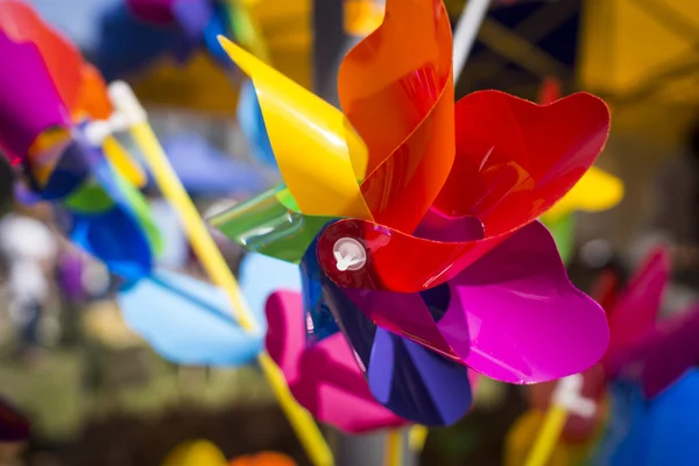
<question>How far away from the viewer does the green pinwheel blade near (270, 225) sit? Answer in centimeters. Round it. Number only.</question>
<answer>41</answer>
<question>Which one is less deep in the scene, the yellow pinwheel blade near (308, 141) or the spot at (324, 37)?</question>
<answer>yellow pinwheel blade near (308, 141)</answer>
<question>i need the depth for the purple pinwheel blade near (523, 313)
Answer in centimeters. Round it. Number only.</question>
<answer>40</answer>
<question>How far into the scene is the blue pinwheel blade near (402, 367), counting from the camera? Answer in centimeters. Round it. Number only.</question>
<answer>43</answer>
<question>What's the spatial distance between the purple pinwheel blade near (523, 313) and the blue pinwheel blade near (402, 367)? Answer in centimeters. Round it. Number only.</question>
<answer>6</answer>
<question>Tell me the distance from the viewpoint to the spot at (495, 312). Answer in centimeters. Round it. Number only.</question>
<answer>41</answer>
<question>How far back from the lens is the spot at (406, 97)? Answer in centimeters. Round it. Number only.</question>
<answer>41</answer>
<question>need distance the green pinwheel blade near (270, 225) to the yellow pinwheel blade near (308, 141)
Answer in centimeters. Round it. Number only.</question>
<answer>4</answer>
